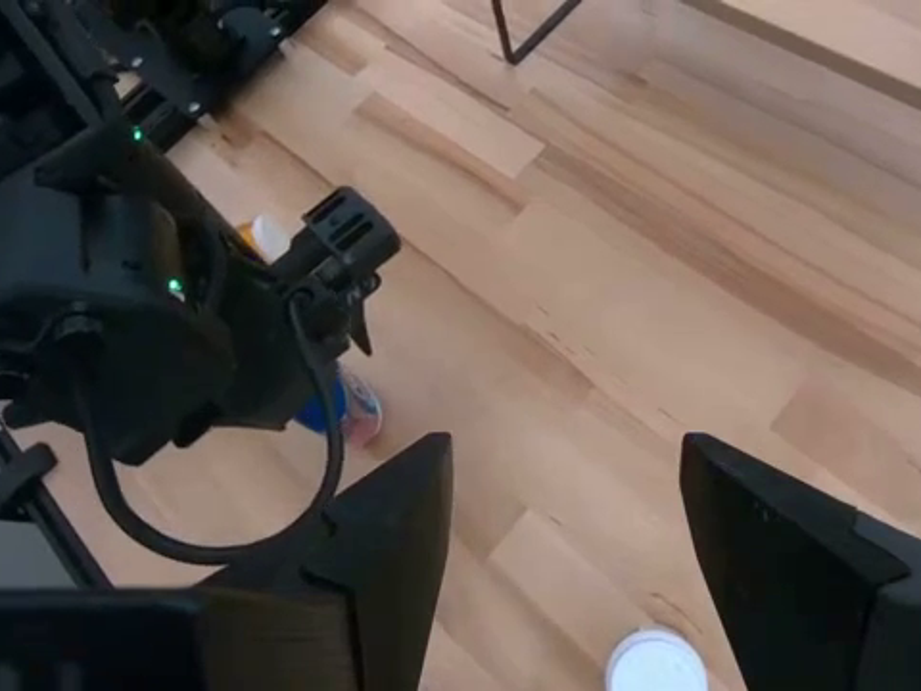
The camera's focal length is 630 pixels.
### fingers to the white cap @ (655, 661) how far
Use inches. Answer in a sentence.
Right now, the white cap @ (655, 661) is 8.5 in from the gripper tips.

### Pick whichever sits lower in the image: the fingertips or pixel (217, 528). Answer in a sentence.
In the image, pixel (217, 528) appears lower than the fingertips.

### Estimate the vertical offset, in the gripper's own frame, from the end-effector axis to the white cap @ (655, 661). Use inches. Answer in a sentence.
The up/down move of the end effector in its own frame that lines it up with the white cap @ (655, 661) is 6.9 in down.

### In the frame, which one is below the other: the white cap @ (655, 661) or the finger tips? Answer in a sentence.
The white cap @ (655, 661) appears below the finger tips in the frame.

